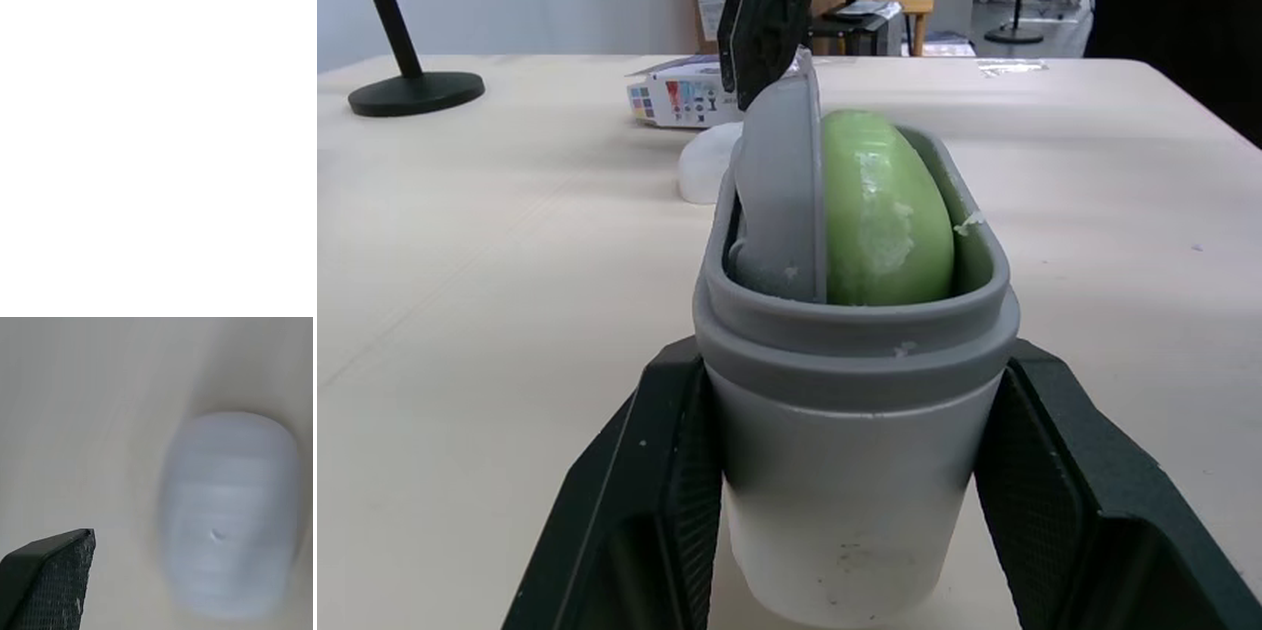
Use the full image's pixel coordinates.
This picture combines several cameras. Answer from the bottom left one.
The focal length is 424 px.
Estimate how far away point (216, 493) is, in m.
0.120
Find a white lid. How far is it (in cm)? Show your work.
Location: (228, 529)
Edges: (219, 616), (239, 412)
Span in the image = sqrt((239 - 219)**2 + (616 - 412)**2) = 205 px
Physical span ~ 6.0 cm
Depth = focal length * physical span / span in the image = 424 * 6.0 / 205 = 12.4 cm
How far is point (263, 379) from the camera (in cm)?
12.8
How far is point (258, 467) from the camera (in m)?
0.119
